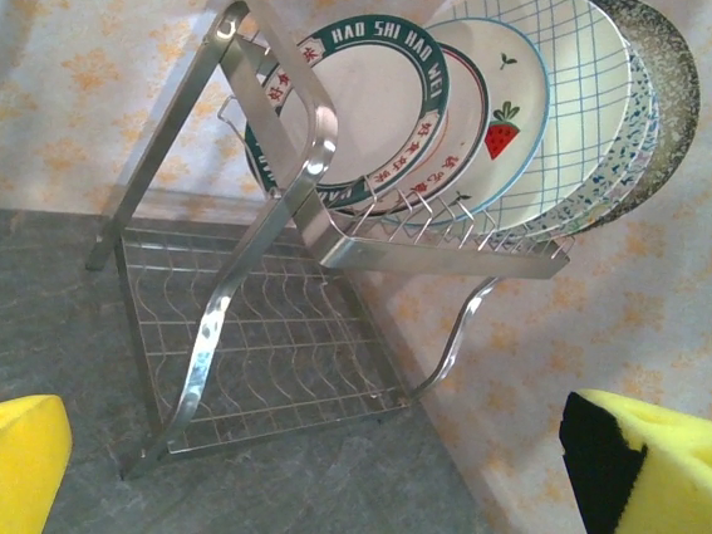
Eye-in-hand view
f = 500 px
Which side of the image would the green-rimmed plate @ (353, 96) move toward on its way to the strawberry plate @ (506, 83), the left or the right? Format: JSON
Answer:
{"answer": "right"}
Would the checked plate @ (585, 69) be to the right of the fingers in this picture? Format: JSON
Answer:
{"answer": true}
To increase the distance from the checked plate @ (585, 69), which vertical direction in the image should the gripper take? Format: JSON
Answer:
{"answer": "down"}
